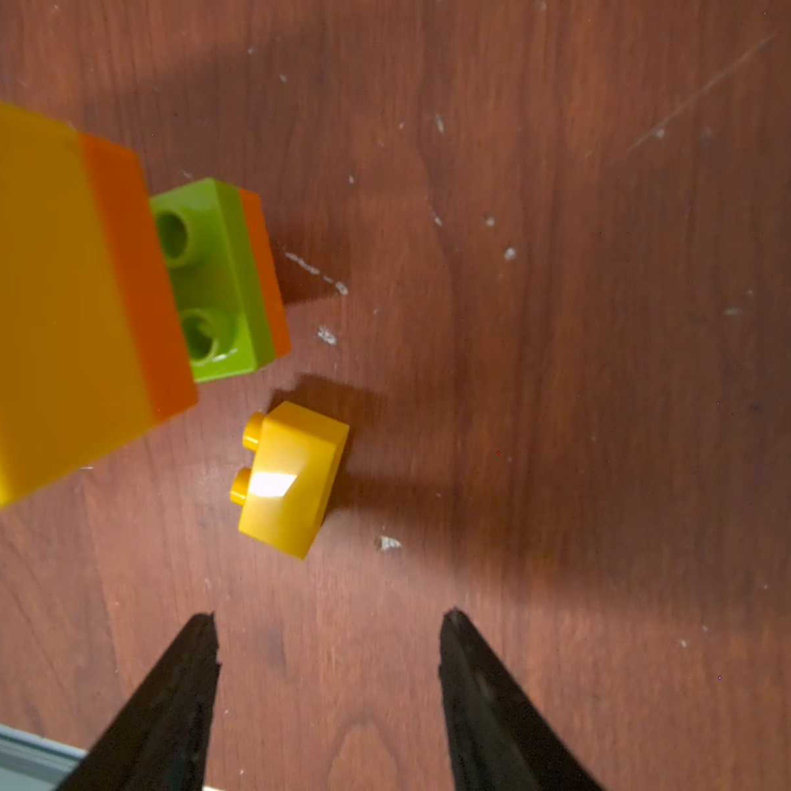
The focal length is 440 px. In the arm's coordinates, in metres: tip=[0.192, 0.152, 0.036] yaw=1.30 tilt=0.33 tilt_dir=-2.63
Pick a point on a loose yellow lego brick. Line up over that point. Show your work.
Loose yellow lego brick: pixel (288, 478)
Where the gripper would land: (358, 561)
Gap right in the image ≈ -0.015 m
Gap up in the image ≈ 0.027 m
Image right, in the arm's axes = (cos(yaw), sin(yaw)) = (cos(1.30), sin(1.30)) = (0.267, 0.964)
Image up, in the arm's axes = (-sin(yaw), cos(yaw)) = (-0.964, 0.267)
Move = gap right × image right + gap up × image up = -0.015 × (0.267, 0.964) + 0.027 × (-0.964, 0.267) = (-0.030, -0.007) m
New position = tip + move = (0.192, 0.152) + (-0.030, -0.007) = (0.162, 0.145) m
Distance to move = √((-0.030)² + (-0.007)²) = 0.031 m
Already lined up (within 0.02 m)? 0.031 ≥ 0.02, so no
